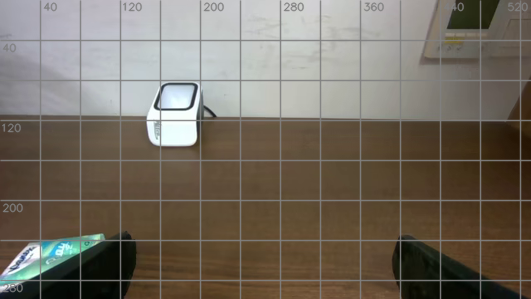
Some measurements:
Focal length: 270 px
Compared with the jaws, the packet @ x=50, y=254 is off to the left.
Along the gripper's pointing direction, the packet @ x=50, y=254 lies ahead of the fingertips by 118 millimetres.
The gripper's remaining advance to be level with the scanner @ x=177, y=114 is 389 millimetres.
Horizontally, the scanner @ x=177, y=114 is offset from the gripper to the left.
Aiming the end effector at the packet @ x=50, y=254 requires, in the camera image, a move down.
